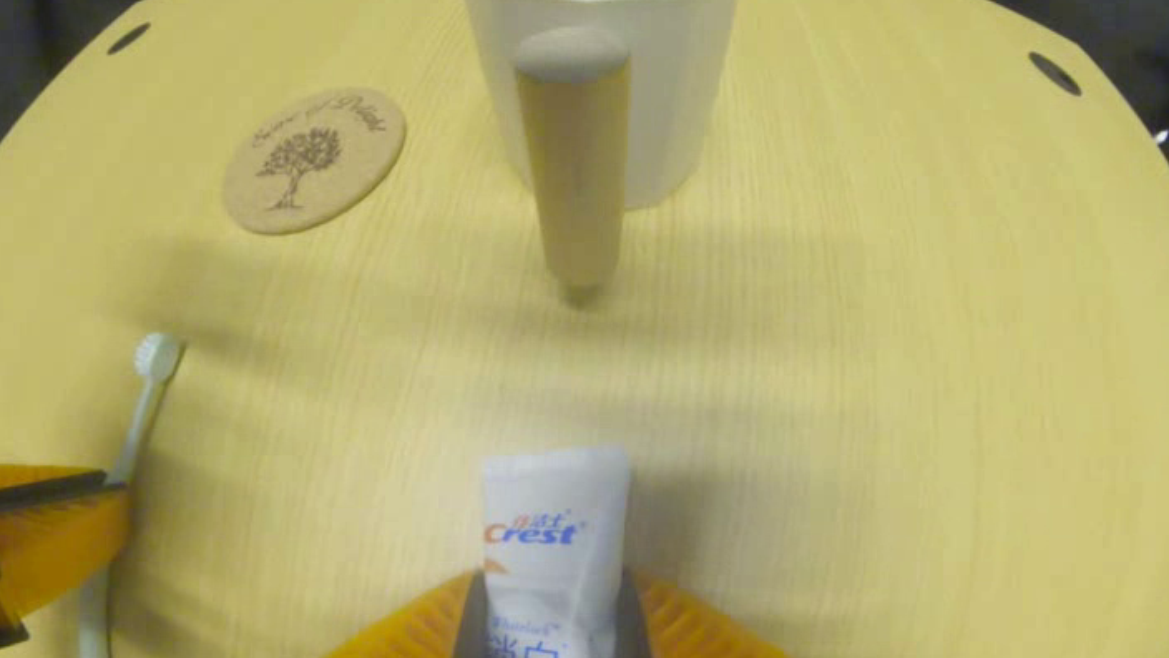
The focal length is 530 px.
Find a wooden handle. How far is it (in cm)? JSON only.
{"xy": [572, 162], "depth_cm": 10.0}
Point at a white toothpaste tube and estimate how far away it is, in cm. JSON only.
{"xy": [550, 569], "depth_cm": 12.0}
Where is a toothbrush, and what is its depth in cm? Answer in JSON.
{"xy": [156, 361], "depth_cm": 17.3}
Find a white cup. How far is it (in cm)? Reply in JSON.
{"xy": [598, 54], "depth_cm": 8.0}
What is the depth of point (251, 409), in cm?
16.8
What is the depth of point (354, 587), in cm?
14.5
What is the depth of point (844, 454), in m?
0.143
